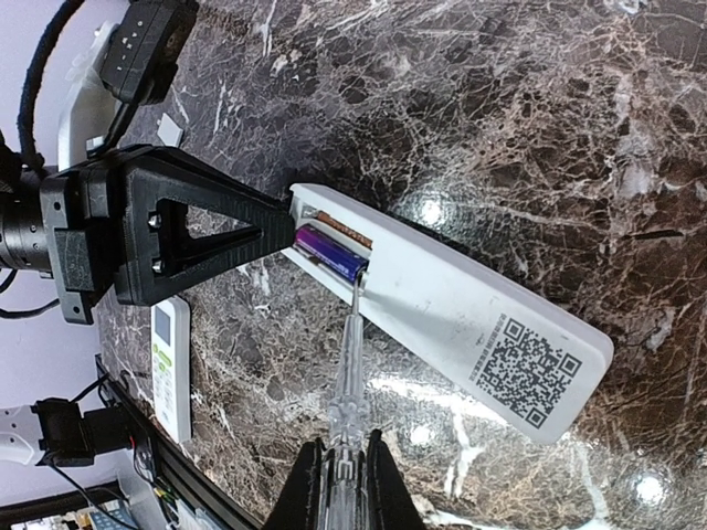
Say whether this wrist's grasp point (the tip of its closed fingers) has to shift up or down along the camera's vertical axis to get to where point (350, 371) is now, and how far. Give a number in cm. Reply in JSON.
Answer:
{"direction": "up", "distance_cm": 2.0}

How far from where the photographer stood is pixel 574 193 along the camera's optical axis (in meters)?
0.11

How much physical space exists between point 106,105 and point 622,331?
229mm

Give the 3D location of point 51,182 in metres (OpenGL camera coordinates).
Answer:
(-0.110, 0.031, -0.111)

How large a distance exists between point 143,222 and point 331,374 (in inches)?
4.59

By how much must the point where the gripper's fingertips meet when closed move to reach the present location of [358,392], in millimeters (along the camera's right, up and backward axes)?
(4, 16, -10)

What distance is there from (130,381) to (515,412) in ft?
1.57

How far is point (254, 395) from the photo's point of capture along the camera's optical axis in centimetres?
23.6

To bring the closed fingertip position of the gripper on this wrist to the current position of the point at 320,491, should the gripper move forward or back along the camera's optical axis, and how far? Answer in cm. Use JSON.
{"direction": "back", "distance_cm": 2.6}

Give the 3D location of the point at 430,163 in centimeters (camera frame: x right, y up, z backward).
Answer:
(3.6, 4.2, -14.9)

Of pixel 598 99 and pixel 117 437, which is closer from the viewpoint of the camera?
pixel 598 99

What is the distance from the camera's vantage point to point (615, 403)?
101 millimetres

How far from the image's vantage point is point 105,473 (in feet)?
1.89

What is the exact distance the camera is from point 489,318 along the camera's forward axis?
111mm

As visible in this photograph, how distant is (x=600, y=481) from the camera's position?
4.00 inches

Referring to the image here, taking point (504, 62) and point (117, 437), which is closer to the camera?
point (504, 62)

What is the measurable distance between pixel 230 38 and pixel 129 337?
363 millimetres

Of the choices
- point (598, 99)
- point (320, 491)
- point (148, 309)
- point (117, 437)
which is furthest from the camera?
point (117, 437)

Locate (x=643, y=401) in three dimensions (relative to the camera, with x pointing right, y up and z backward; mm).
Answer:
(102, -46, -95)

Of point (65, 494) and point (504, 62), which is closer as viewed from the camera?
point (504, 62)

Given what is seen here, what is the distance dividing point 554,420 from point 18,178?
0.24m

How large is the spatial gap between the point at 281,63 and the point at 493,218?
0.16 metres

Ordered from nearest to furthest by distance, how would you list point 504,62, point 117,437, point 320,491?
point 320,491 < point 504,62 < point 117,437

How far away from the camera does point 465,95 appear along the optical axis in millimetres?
136

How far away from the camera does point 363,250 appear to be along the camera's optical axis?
14.8 cm

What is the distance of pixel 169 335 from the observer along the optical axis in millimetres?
288

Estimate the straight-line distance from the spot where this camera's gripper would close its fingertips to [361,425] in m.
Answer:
0.01
